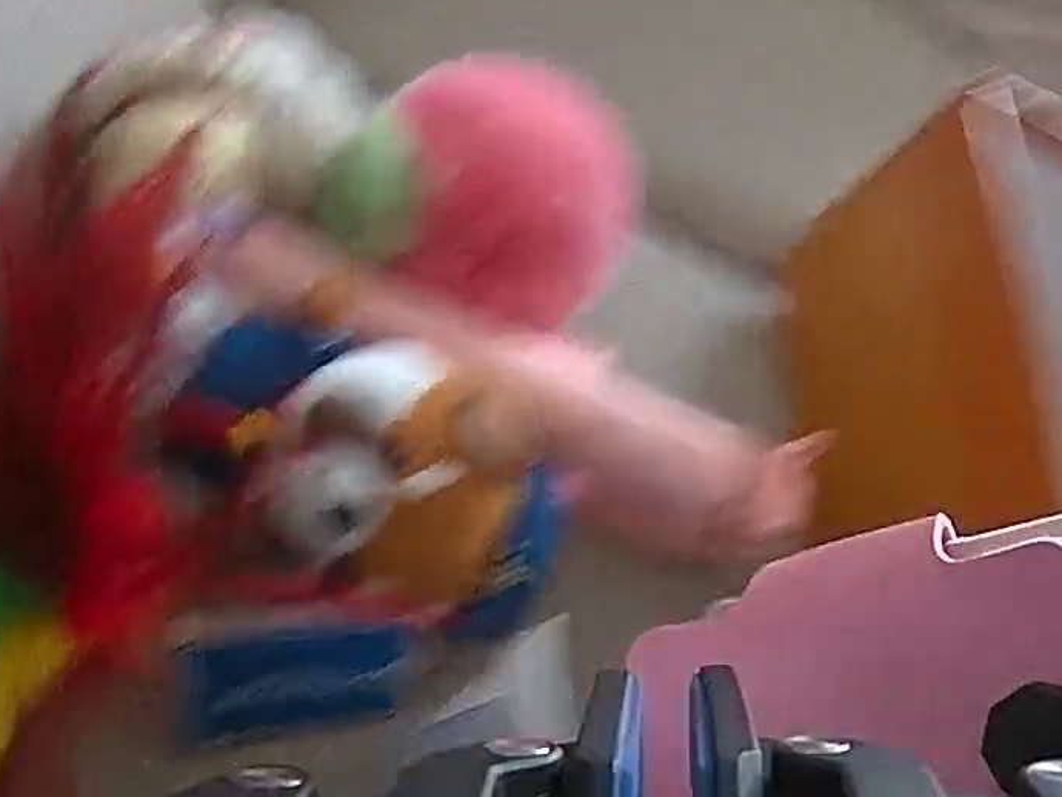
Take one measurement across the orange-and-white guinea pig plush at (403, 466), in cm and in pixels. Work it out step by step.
Physical size ~ 6.1 cm
Endpoints: (281, 410), (516, 518)
Apparent size = sqrt((516 - 281)**2 + (518 - 410)**2) = 259 px
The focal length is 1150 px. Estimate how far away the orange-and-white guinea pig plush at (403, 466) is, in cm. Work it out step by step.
Depth = focal length * physical size / apparent size = 1150 * 6.1 / 259 = 27.1 cm
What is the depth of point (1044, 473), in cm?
27.2
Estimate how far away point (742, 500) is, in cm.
31.6
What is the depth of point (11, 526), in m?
0.194
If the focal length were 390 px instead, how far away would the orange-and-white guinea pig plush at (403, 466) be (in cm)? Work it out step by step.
Depth = focal length * physical size / apparent size = 390 * 6.1 / 259 = 9.2 cm
